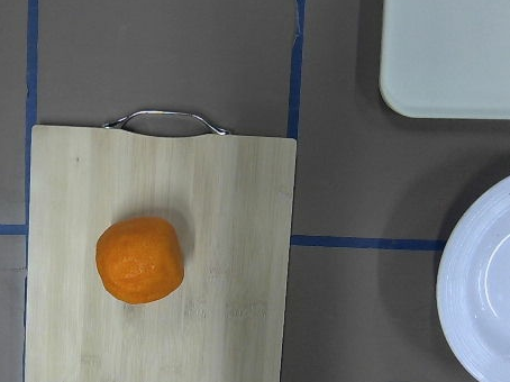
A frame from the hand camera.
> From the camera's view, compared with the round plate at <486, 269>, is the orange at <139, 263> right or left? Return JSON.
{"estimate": "left"}
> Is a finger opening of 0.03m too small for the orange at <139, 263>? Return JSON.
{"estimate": true}
